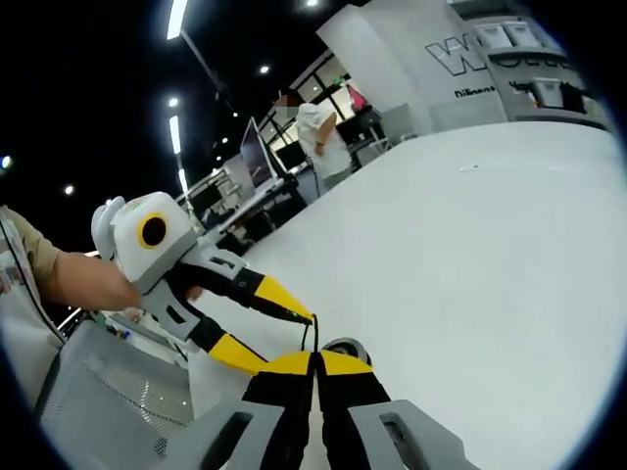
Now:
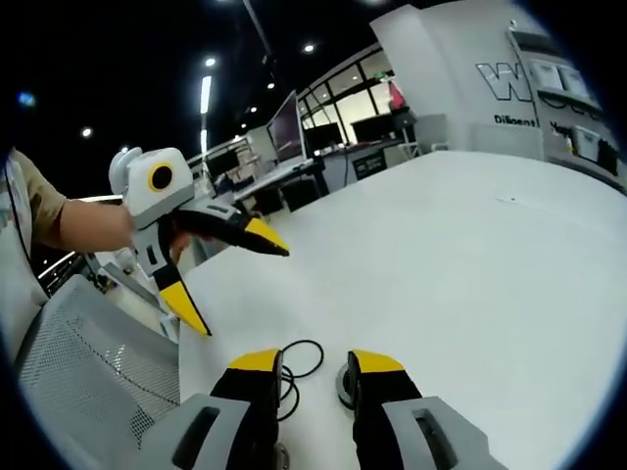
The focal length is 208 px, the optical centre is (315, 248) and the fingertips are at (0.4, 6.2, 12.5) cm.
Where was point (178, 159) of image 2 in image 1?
[169, 204]
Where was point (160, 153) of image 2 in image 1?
[146, 201]
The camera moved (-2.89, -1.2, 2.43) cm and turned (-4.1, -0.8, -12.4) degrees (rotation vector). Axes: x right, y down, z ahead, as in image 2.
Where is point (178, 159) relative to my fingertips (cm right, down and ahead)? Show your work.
Match in image 1: (169, 204)
Lens distortion: too large to triangulate
Estimated depth ~ 15.7 cm
Right of the camera ~ -13.5 cm
Down from the camera ~ -8.8 cm
Offset = (right, down, depth) - fingertips = (-13.5, -8.8, 15.7) - (0.4, 6.2, 12.5) = (-13.9, -15.0, 3.2) cm
Between the fingers? no
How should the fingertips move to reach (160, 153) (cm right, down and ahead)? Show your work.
Match in image 1: (146, 201)
Lens distortion: too large to triangulate
Estimated depth ~ 13.9 cm
Right of the camera ~ -14.7 cm
Down from the camera ~ -9.0 cm
Offset = (right, down, depth) - fingertips = (-14.7, -9.0, 13.9) - (0.4, 6.2, 12.5) = (-15.1, -15.2, 1.4) cm
Between the fingers? no
